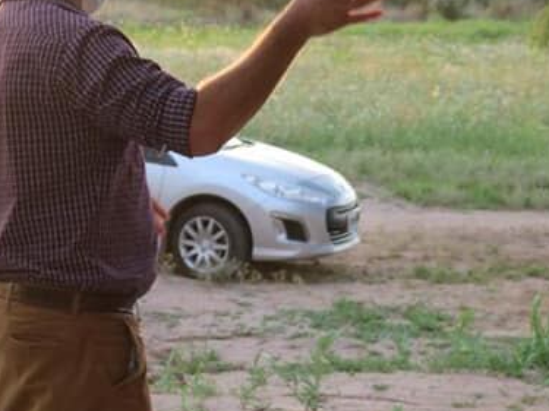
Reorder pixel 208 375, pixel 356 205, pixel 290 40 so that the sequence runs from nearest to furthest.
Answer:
1. pixel 290 40
2. pixel 208 375
3. pixel 356 205

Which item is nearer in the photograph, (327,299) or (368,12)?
(368,12)

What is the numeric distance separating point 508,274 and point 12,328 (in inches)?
784

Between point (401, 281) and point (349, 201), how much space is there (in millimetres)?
790

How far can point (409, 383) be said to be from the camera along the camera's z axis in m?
17.9

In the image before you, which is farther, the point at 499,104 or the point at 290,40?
the point at 499,104

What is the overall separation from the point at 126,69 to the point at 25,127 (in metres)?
0.34

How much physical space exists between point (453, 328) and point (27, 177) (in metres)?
15.1

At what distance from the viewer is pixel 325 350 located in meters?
19.2

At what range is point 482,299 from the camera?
24.0m

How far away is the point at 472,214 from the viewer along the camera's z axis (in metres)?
34.7

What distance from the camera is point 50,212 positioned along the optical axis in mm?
6430

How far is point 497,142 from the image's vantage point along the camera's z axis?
46425 millimetres

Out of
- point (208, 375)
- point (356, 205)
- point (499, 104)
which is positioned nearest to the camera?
point (208, 375)

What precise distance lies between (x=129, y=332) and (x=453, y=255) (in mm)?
21853

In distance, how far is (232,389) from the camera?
1756 centimetres

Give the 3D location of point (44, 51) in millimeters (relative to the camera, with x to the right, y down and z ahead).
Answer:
(-456, -305, 6333)

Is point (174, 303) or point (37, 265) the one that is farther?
point (174, 303)

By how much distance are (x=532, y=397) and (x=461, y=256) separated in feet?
36.6

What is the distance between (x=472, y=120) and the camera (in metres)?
49.7

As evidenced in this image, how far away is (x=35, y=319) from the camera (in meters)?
6.47

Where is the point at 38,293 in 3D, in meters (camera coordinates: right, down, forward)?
(-0.48, 0.18, 6.47)

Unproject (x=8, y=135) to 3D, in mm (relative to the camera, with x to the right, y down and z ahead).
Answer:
(-538, -142, 6441)
